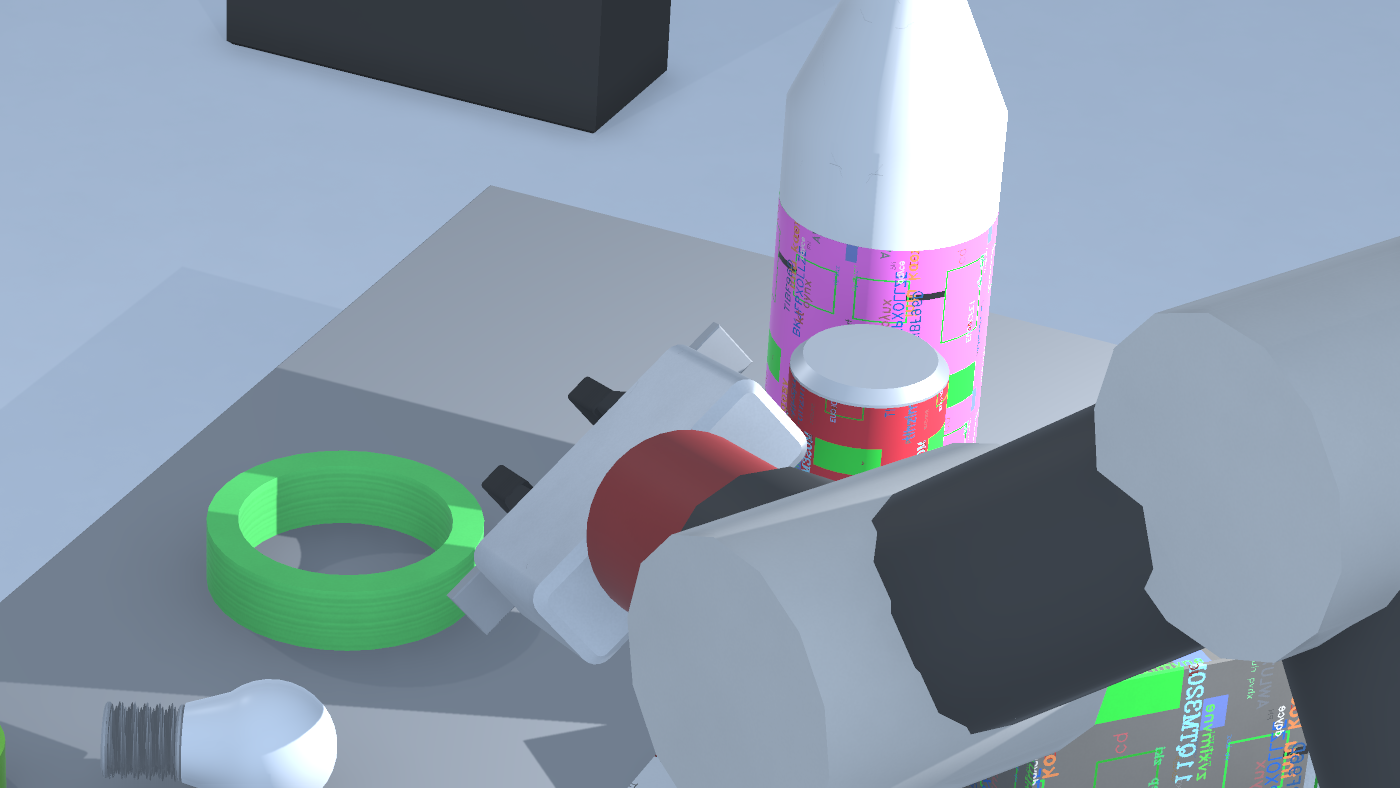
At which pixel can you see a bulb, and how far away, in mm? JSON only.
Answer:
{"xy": [225, 739], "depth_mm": 1432}

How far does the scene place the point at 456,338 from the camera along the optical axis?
1747 mm

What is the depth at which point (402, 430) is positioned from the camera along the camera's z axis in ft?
5.514

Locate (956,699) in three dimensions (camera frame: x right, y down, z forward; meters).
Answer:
(0.070, 0.084, 1.221)

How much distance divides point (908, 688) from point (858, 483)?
0.072 m

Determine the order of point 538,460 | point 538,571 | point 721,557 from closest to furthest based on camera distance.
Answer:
point 721,557 < point 538,571 < point 538,460

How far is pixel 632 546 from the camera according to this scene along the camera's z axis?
4.433 feet

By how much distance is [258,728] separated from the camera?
1429 millimetres

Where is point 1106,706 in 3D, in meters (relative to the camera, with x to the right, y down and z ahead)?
(0.130, 0.100, 1.425)

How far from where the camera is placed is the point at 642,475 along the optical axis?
1366 mm

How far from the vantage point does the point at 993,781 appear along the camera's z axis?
4.775 feet

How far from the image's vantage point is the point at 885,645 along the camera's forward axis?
1214mm

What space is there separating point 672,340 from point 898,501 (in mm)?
524

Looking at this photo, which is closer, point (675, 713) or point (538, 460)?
point (675, 713)

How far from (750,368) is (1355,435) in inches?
25.49

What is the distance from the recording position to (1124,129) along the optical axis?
3.784 m

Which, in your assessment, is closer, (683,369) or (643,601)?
(643,601)

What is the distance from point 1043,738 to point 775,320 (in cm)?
31.7
